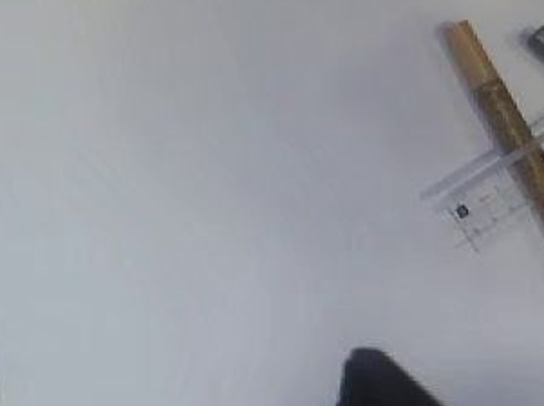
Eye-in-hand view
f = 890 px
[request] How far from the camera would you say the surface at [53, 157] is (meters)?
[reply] ~0.395 m.
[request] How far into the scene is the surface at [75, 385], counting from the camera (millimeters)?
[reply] ~380 mm.
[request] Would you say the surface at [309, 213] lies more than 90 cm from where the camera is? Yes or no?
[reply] No.
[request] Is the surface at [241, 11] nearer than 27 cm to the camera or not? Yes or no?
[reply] No.
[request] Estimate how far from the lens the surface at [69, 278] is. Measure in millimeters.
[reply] ~387 mm.
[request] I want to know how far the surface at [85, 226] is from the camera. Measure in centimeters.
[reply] ~39.2 cm.
